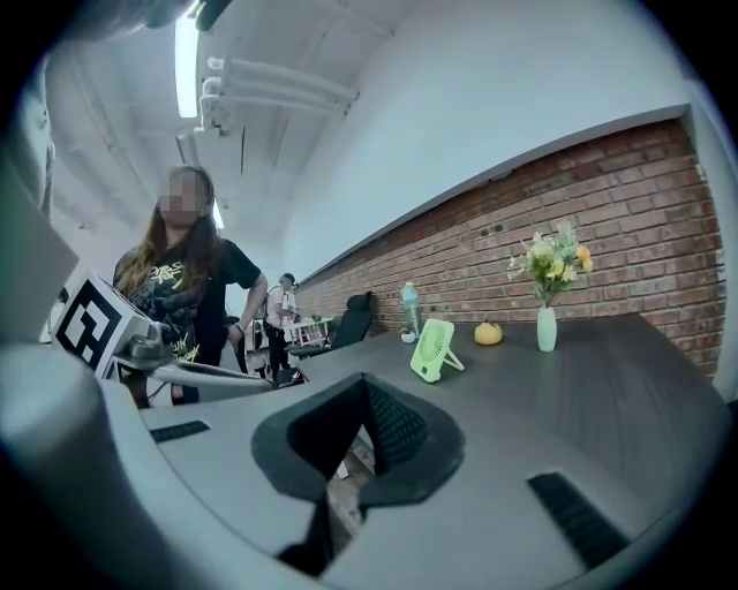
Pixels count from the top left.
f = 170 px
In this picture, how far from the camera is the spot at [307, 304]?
In camera coordinates, the spot at [307, 304] has a depth of 3.40 meters.

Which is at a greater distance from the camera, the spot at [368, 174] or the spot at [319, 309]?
Between the spot at [368, 174] and the spot at [319, 309], the more distant from the lens is the spot at [319, 309].

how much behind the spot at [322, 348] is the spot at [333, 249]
Seen from the camera, the spot at [333, 249] lies further off than the spot at [322, 348] by about 0.74 meters.

